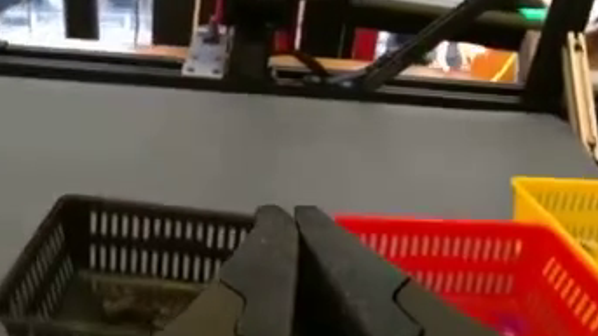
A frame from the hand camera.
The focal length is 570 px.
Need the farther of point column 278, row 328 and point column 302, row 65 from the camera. Point column 302, row 65.
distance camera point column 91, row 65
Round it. 66 centimetres.
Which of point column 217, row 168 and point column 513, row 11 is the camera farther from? Point column 513, row 11.
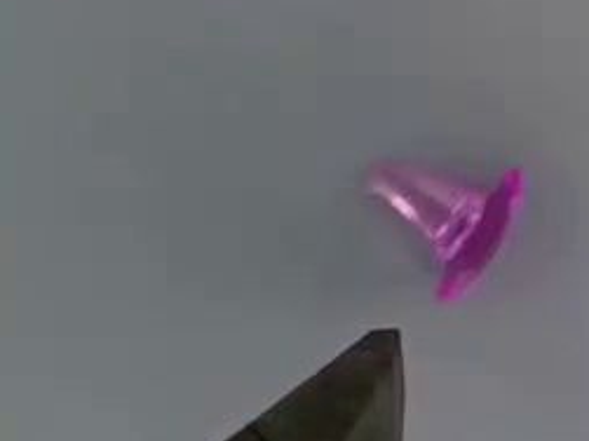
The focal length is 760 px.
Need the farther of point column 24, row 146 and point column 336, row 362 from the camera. Point column 24, row 146.
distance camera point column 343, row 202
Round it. 12 centimetres.
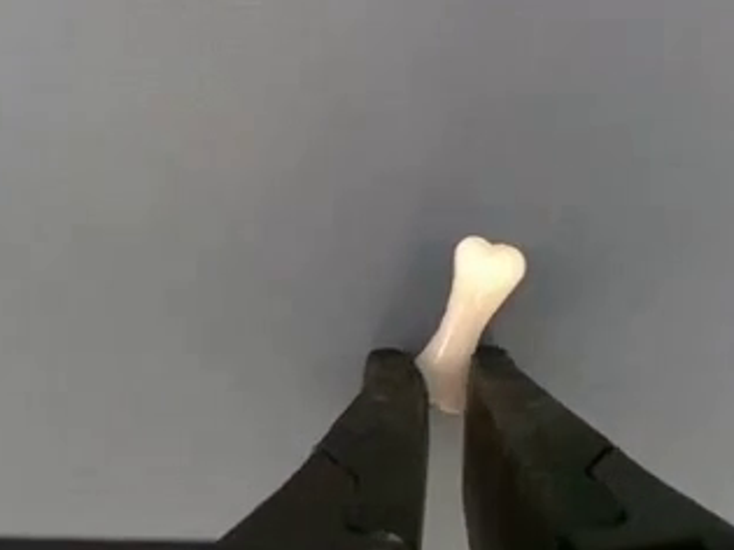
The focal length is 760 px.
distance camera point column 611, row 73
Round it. 10 centimetres.
